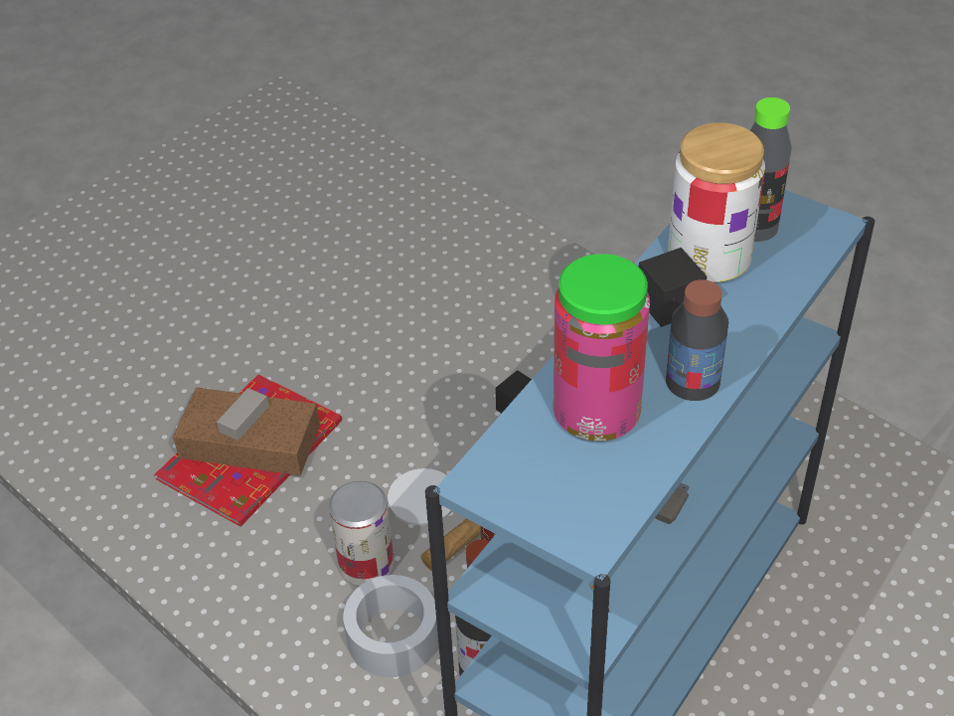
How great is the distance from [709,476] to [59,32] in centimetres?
309.5

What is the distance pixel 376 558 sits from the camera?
5.248 ft

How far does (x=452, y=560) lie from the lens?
5.443 feet

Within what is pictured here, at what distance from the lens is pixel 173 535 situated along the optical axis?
1.697 metres

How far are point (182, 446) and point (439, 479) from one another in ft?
1.071

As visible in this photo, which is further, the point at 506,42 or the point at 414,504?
the point at 506,42

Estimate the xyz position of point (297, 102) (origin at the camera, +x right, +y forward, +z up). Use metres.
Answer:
(-0.299, 2.316, 0.424)

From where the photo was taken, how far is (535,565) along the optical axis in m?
1.261

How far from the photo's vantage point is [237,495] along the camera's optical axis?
5.657 ft

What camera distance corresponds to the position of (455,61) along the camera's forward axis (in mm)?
3739

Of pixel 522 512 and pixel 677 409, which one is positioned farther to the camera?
pixel 677 409

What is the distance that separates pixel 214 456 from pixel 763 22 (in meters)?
2.579

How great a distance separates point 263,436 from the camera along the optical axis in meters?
1.734

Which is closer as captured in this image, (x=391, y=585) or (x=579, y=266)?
(x=579, y=266)

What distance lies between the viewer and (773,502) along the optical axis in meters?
1.501

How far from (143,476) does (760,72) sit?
7.893 ft

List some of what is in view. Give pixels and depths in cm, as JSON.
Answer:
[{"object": "box", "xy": [260, 444], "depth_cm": 172.5}]

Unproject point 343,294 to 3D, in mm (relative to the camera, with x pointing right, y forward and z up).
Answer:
(-191, 1987, 90)
